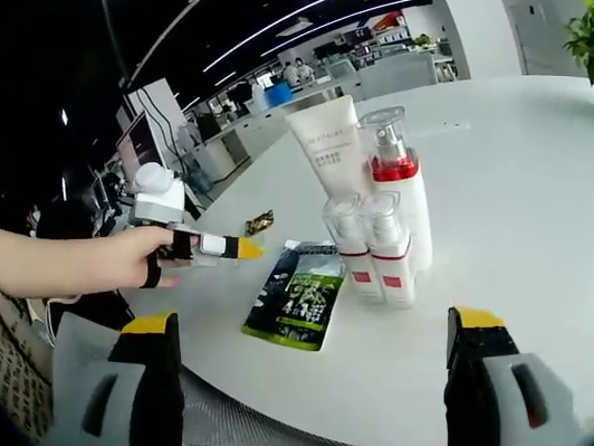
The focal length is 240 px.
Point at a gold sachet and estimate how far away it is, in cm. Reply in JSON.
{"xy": [259, 223], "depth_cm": 45.9}
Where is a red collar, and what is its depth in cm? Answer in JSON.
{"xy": [395, 168], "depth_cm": 16.9}
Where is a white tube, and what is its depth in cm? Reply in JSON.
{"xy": [328, 142], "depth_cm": 18.8}
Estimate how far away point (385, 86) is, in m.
1.07
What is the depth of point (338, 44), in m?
4.13
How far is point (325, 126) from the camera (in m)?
0.18
